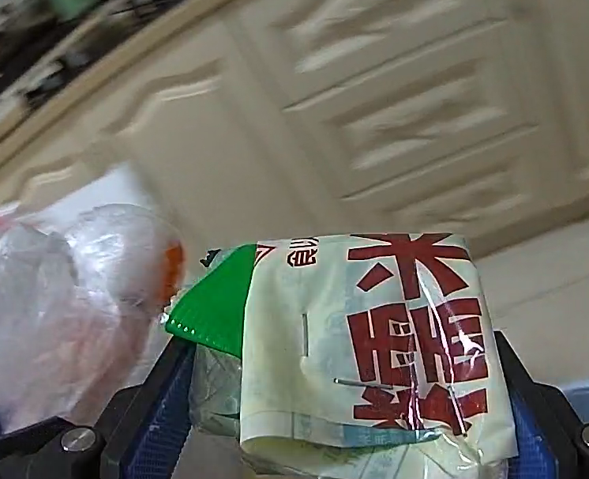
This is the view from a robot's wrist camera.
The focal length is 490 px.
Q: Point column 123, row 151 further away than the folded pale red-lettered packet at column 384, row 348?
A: Yep.
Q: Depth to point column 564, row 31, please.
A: 64.3 centimetres.
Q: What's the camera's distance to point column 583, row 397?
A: 47.9 centimetres.
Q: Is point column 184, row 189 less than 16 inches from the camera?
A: Nope.
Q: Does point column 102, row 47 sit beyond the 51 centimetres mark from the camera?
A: Yep.
